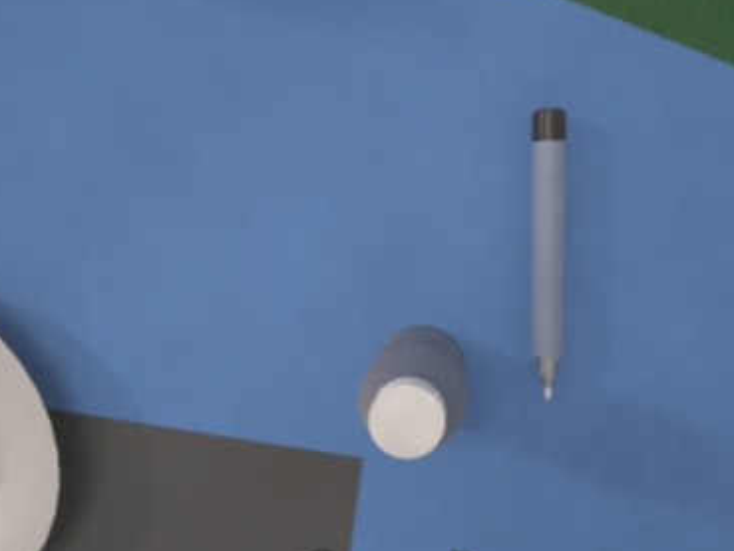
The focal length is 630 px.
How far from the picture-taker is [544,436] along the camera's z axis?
331 millimetres

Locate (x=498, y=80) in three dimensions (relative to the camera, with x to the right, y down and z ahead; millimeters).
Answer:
(67, -95, 323)

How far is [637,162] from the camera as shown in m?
0.315

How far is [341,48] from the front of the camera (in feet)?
1.094

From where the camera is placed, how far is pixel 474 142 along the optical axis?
32.7cm

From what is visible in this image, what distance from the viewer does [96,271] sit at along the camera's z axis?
361mm

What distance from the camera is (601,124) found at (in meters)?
0.317

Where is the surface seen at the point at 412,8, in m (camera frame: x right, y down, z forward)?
(0.024, -0.128, 0.327)

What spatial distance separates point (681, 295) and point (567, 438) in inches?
3.81

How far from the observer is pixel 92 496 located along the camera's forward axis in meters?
0.372

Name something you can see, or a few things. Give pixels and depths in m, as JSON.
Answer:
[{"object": "marker", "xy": [548, 241], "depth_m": 0.308}, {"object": "bottle", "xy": [414, 392], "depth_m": 0.240}]

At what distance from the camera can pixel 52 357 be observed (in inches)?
14.52
